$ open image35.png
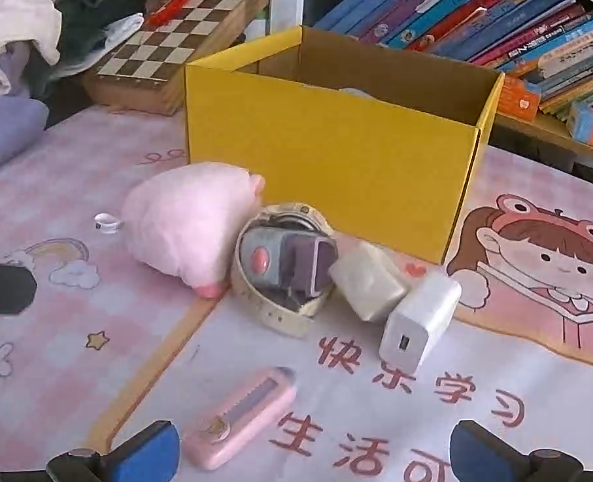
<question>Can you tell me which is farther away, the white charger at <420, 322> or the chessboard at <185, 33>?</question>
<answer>The chessboard, I'd say.</answer>
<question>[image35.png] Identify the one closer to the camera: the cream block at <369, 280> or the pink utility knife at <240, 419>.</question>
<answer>The pink utility knife, it seems.</answer>
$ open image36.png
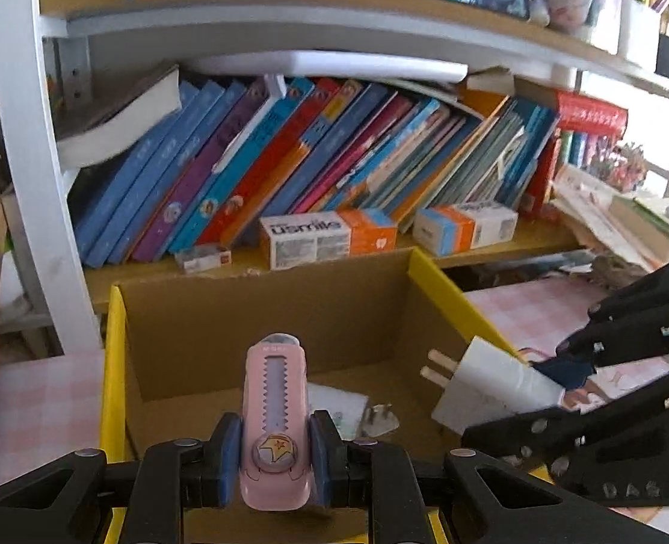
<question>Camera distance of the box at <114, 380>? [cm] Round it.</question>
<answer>Estimated at 22 centimeters.</answer>
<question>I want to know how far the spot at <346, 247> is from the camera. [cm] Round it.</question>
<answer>Around 49 centimeters.</answer>
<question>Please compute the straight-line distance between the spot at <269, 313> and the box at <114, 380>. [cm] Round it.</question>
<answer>Roughly 15 centimeters in a straight line.</answer>
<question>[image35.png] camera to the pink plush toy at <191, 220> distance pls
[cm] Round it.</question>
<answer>Its depth is about 30 centimeters.</answer>
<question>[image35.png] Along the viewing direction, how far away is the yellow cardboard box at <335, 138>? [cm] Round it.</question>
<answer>36 centimeters, roughly.</answer>
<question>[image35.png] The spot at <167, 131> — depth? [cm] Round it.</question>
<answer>That's 55 centimeters.</answer>
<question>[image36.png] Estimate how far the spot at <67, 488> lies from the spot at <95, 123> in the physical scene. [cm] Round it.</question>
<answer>Best guess: 37 centimeters.</answer>
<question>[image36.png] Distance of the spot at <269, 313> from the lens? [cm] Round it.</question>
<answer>That's 34 centimeters.</answer>
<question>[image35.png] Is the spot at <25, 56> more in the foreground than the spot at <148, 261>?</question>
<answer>No</answer>
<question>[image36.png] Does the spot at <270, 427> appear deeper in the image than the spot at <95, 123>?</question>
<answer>No</answer>
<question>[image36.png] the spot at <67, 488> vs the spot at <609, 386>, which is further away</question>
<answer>the spot at <609, 386></answer>
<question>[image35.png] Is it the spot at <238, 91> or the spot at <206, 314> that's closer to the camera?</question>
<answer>The spot at <206, 314> sits closer.</answer>
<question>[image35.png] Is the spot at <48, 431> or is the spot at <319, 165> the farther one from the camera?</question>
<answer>The spot at <319, 165> is deeper.</answer>
